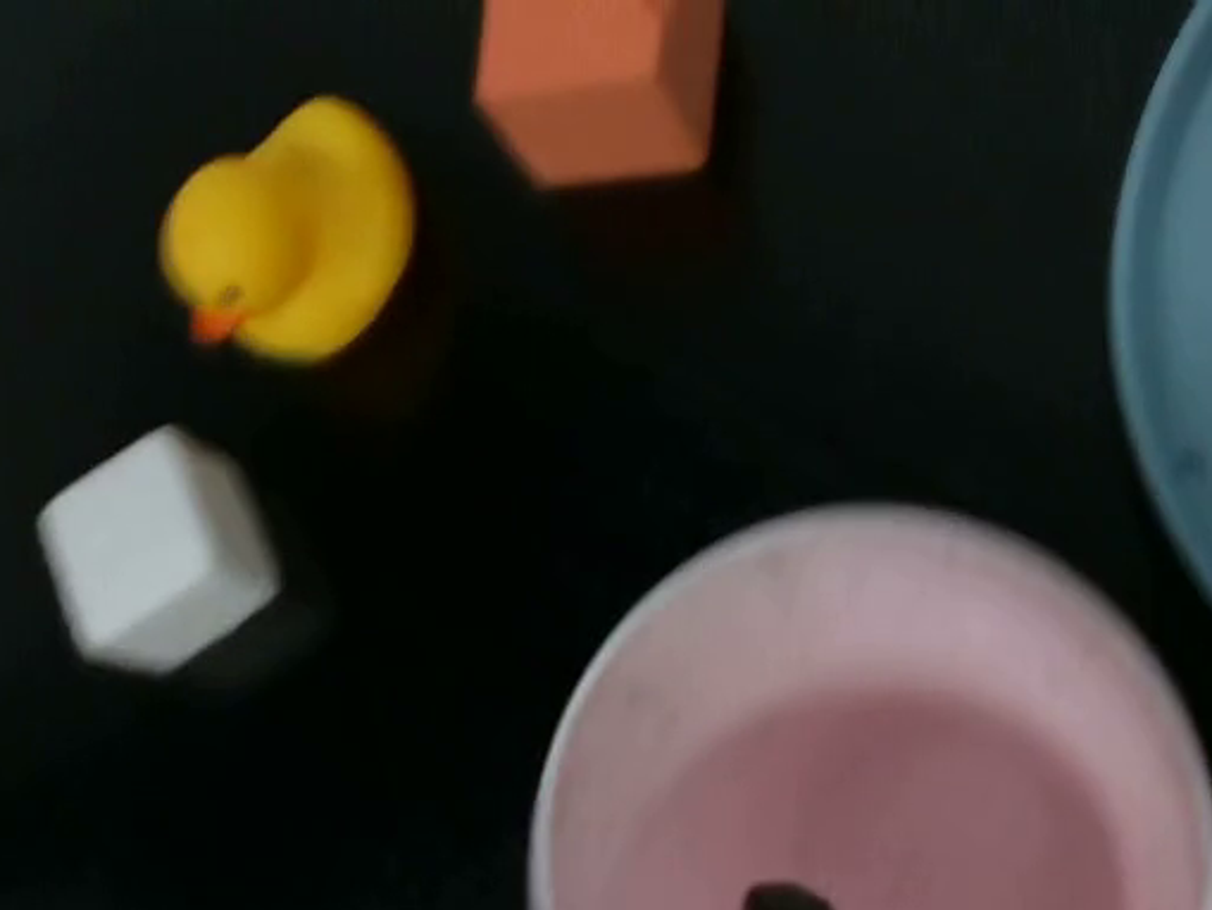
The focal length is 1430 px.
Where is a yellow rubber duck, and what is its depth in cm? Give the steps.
Location: (286, 237)
Endpoints: (190, 308), (407, 175)
Apparent span = sqrt((407 - 190)^2 + (308 - 175)^2) = 255 px
Actual span: about 6.4 cm
Distance from the camera = focal length * actual span / apparent span = 1430 * 6.4 / 255 = 35.9 cm
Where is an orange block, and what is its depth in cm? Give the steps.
Location: (598, 89)
Endpoints: (477, 92), (715, 92)
Apparent span = 715 - 477 = 238 px
Actual span: about 5.4 cm
Distance from the camera = focal length * actual span / apparent span = 1430 * 5.4 / 238 = 32.4 cm
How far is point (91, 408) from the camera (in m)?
0.38
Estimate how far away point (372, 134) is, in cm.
35.7
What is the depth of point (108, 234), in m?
0.39
